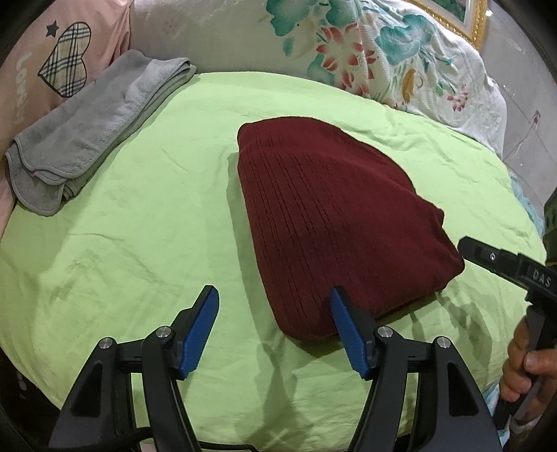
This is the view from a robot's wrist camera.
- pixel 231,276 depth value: 19 centimeters
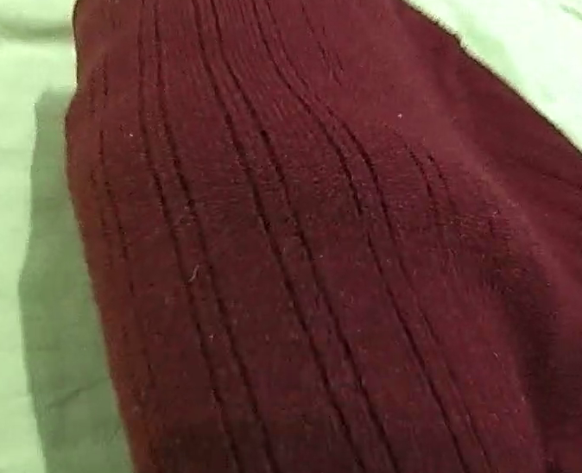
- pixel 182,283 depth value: 8 centimeters
